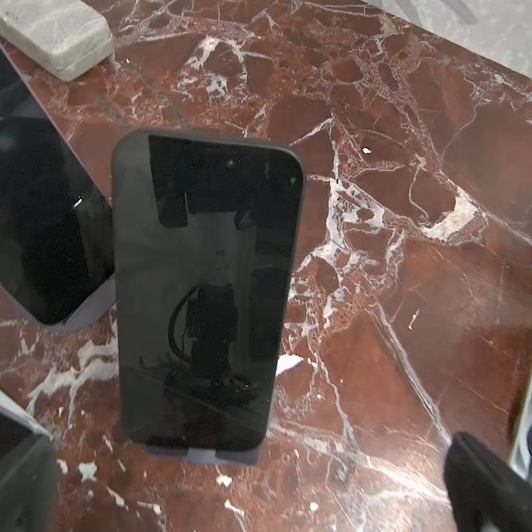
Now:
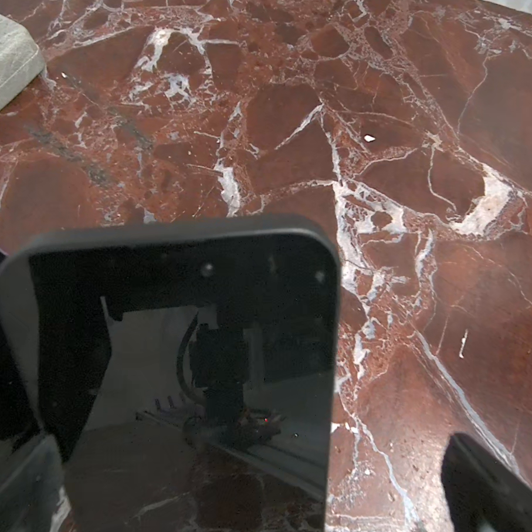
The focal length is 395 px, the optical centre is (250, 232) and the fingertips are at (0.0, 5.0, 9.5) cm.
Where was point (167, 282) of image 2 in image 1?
[207, 167]
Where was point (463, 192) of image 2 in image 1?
[436, 205]
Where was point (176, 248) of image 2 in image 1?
[215, 146]
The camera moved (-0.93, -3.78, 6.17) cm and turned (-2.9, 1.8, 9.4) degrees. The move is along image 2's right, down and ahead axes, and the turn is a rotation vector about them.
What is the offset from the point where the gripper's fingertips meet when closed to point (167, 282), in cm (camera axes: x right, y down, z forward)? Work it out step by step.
Match in image 1: (207, 167)
Lens distortion: small, but non-square pixels can throw off triangulation
Depth by eye ≈ 8.0 cm
Right of the camera = (x - centre x) · depth / focal length = (167 - 250) · 8.0 / 395 = -1.7 cm
Down from the camera = (y - centre y) · depth / focal length = (282 - 232) · 8.0 / 395 = 1.0 cm
From the fingertips = (right, down, depth) - fingertips = (-1.7, 1.0, 8.0) - (0.0, 5.0, 9.5) = (-1.7, -4.0, -1.5) cm
Between the fingers? no
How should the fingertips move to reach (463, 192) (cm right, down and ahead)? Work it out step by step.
Match in image 1: (436, 205)
Lens distortion: small
Corrected for the turn = (436, 205) rotated by (2.9, -1.8, -9.4) degrees = (414, 157)
Parallax in x = 414 - 463 = -49 px
Pixels from centre = 414 - 250 = 164 px
Depth = (focal length · move right - pixels from centre · move ahead) / parallax = (395 · (-0.93) - 164 · 6.17) / (-49) = (-367.35 - 1011.88) / (-49) = -1379.23 / (-49) = 28.1 cm
Right of the camera ≈ 15.1 cm
Down from the camera ≈ -2.7 cm
From the fingertips = (right, down, depth) - fingertips = (15.1, -2.7, 28.1) - (0.0, 5.0, 9.5) = (15.1, -7.7, 18.6) cm
Between the fingers? no
